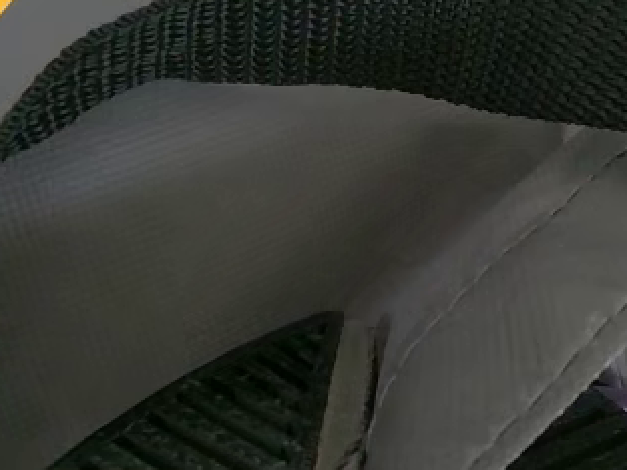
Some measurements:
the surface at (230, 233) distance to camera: 20.7 centimetres
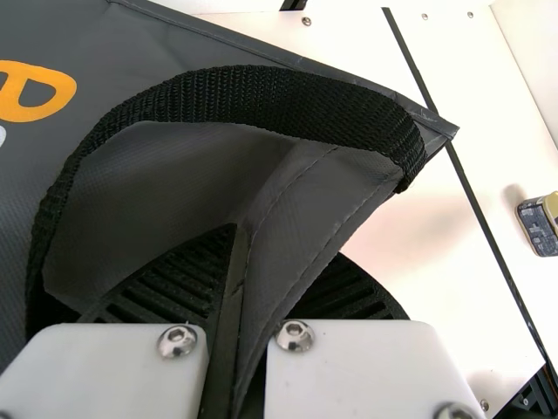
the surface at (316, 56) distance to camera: 46.0 centimetres
